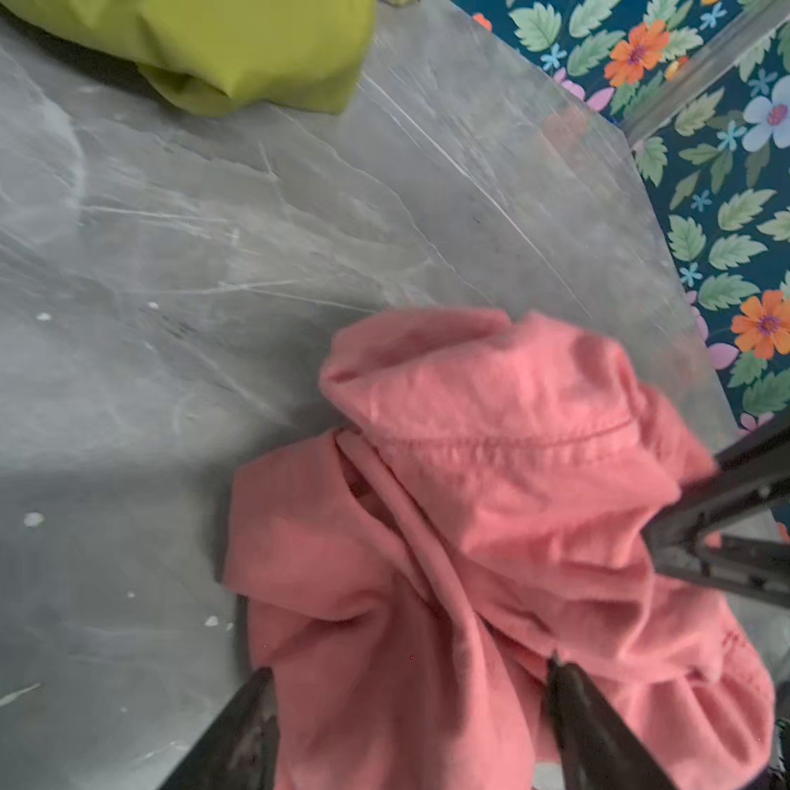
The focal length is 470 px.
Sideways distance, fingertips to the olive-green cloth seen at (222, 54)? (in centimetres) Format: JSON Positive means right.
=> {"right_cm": -7.5}
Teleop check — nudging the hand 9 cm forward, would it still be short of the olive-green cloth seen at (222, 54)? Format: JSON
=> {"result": true}
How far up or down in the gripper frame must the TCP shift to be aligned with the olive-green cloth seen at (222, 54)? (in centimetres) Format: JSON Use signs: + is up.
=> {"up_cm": 12.7}
